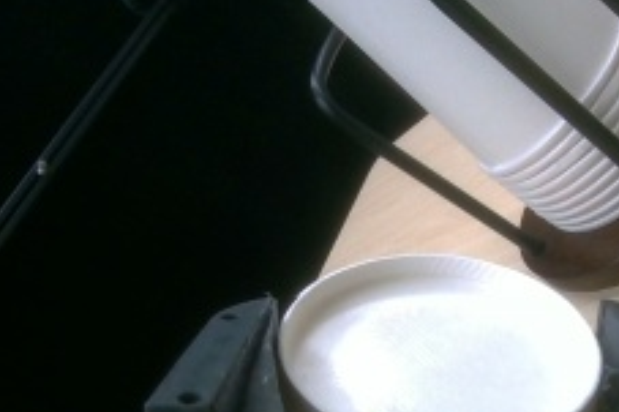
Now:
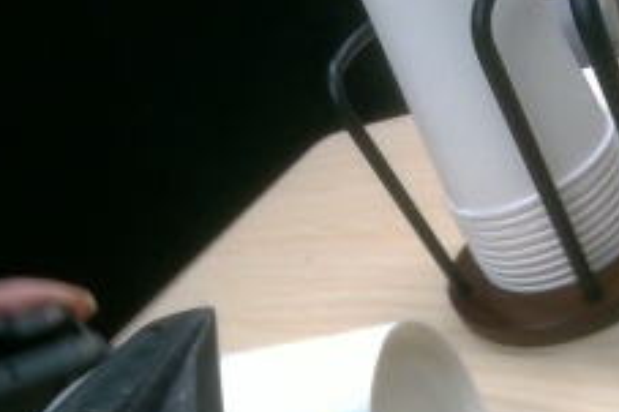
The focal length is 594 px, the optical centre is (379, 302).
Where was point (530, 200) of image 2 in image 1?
[558, 128]
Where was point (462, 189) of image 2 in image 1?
[488, 146]
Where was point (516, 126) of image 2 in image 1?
[507, 58]
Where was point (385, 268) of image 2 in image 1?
[461, 257]
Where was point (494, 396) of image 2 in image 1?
hidden
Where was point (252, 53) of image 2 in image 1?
[296, 108]
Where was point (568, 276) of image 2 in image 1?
out of view
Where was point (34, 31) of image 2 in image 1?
[112, 169]
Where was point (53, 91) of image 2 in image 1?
[144, 213]
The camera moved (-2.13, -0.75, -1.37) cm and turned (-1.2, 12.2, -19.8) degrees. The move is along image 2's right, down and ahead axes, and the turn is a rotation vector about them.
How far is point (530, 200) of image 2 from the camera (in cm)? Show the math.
Same point in image 1: (558, 128)
Lens distortion: small
Corrected for the turn = (558, 128) rotated by (1.2, -12.2, 19.8) degrees = (477, 170)
Disparity in x = 477 - 530 = -53 px
Pixels from centre = 477 - 379 = 98 px
Depth = (focal length * move right - pixels from centre * move ahead) / disparity = (594 * (-2.13) - 98 * (-1.37)) / (-53) = (-1265.22 - (-134.26)) / (-53) = -1130.96 / (-53) = 21.3 cm
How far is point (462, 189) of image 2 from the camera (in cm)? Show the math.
Same point in image 1: (488, 146)
Lens distortion: small
Corrected for the turn = (488, 146) rotated by (1.2, -12.2, 19.8) degrees = (410, 161)
Disparity in x = 410 - 462 = -52 px
Pixels from centre = 410 - 379 = 31 px
Depth = (focal length * move right - pixels from centre * move ahead) / disparity = (594 * (-2.13) - 31 * (-1.37)) / (-52) = (-1265.22 - (-42.47)) / (-52) = -1222.75 / (-52) = 23.5 cm
